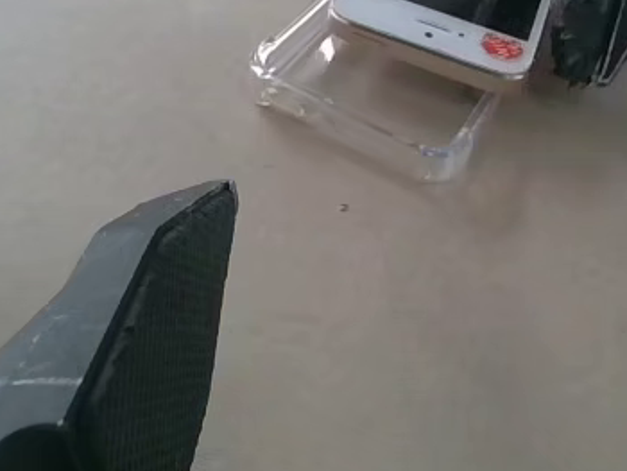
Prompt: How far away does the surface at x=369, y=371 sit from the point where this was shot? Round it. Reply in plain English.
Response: 14cm.

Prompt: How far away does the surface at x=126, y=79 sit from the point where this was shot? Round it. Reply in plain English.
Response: 18cm.

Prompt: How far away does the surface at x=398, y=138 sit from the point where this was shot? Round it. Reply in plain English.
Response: 17cm.

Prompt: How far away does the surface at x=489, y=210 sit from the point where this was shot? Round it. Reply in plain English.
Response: 16cm.

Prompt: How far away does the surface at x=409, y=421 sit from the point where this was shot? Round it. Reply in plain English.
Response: 13cm.

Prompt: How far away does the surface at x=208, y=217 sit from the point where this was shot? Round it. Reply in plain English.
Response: 9cm.

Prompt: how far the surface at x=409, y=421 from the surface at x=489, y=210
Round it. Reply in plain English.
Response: It comes to 6cm.

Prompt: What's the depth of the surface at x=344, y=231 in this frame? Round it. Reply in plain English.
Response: The camera is 16cm from the surface at x=344, y=231.

